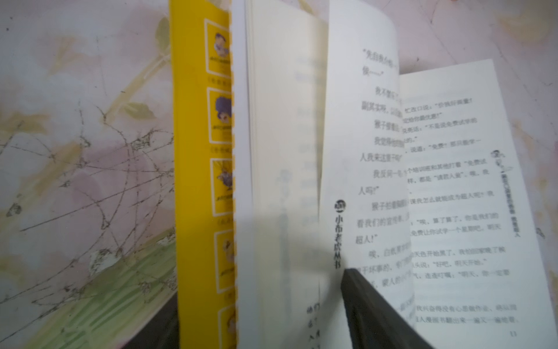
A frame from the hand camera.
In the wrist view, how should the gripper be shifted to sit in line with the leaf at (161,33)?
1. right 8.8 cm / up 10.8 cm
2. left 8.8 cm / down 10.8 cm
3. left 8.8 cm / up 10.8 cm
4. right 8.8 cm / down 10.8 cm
3.

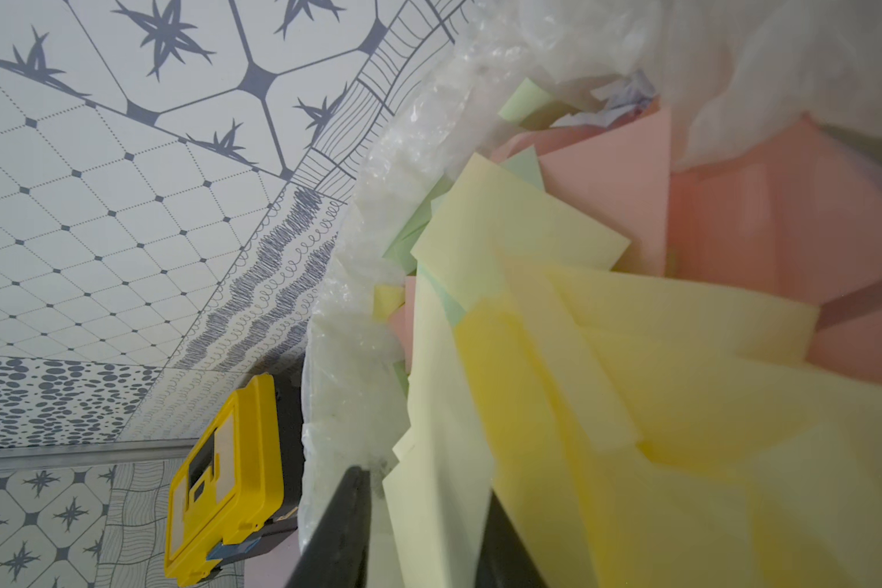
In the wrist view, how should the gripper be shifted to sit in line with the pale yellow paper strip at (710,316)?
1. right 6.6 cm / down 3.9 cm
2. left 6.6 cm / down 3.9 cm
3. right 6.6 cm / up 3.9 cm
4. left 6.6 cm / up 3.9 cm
3.

